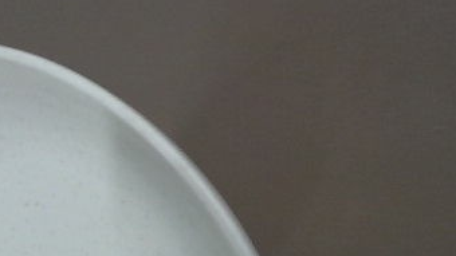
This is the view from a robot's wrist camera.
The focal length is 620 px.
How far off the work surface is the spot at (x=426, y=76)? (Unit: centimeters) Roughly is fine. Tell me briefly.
It's 0 cm up.
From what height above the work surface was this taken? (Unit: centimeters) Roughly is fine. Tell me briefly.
It's 23 cm up.
